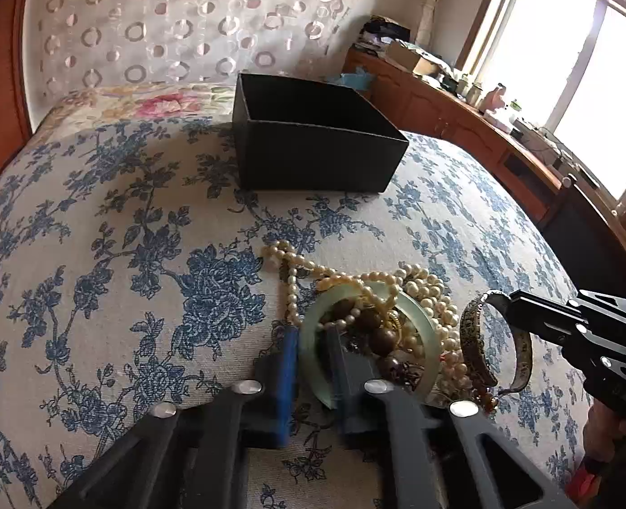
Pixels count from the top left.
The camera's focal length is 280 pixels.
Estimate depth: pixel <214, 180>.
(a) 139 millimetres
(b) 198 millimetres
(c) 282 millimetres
b
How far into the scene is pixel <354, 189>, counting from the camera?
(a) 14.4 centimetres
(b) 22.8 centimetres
b
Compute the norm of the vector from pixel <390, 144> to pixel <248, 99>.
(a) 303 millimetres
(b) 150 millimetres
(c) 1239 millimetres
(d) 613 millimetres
b
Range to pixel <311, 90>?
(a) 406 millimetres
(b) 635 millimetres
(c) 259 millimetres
c
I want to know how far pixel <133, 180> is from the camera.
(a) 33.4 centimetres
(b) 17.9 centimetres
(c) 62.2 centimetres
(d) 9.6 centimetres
b
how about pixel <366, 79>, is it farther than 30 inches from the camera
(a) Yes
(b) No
a
